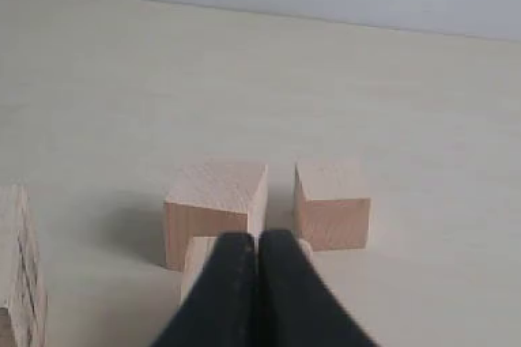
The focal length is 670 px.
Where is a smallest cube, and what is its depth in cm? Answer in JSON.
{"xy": [333, 202], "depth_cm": 38.4}
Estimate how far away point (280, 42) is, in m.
0.653
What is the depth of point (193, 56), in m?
0.627
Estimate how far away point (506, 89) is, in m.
0.580
